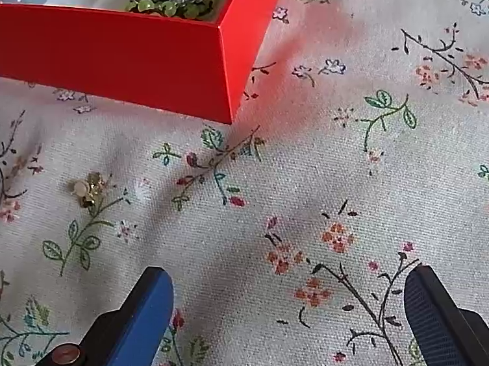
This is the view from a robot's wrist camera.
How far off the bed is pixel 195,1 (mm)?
37
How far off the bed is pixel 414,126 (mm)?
0
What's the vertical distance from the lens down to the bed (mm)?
134
